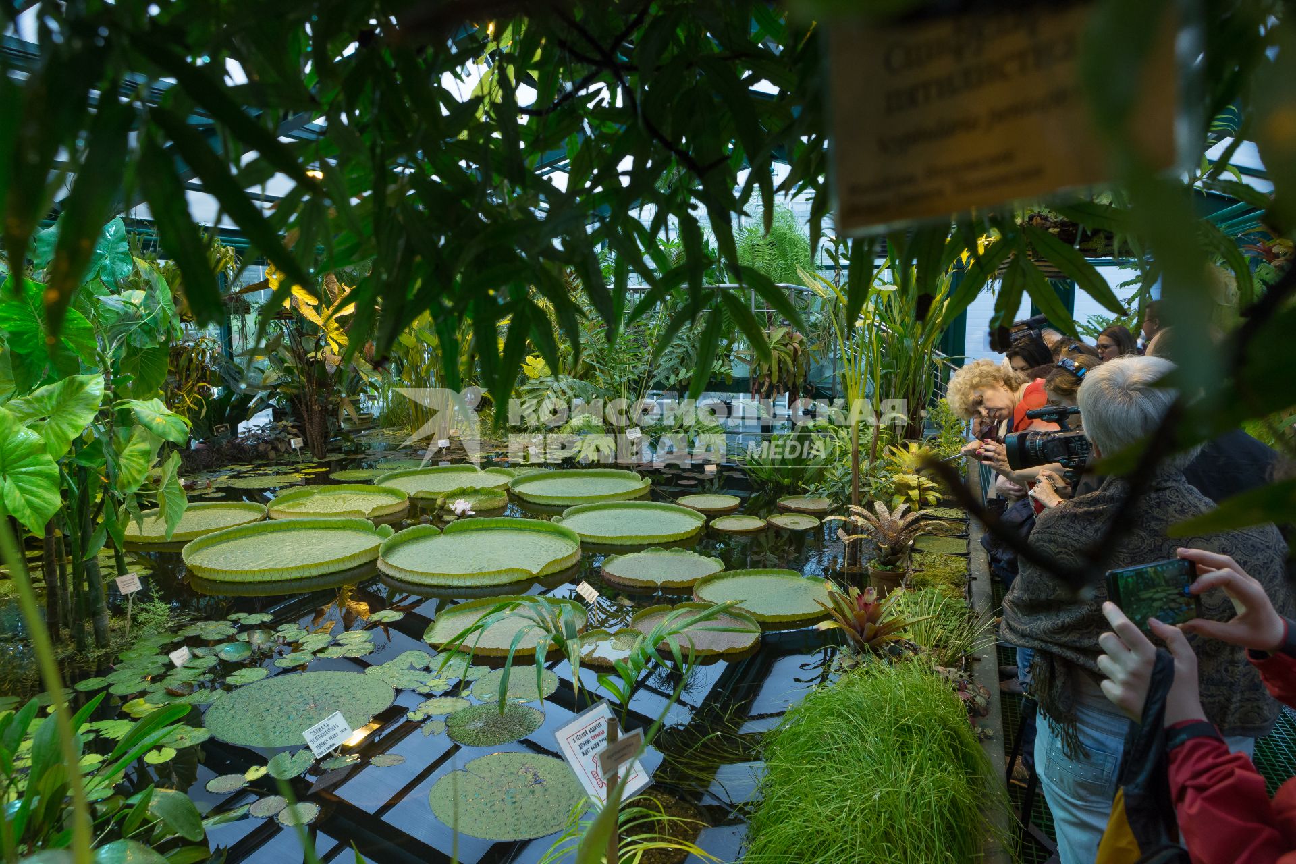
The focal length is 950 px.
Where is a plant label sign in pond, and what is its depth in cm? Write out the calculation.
Location: (590, 748)
Opposite edges: (574, 719), (628, 797)
Size in the image = sqrt((628 - 574)**2 + (797 - 719)**2) = 95 px
Real size ~ 25.7 cm
Distance from the camera = focal length * real size / size in the image = 950 * 25.7 / 95 = 257.0 cm
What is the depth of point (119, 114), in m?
1.139
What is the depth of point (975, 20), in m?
1.012
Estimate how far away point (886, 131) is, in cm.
103.5
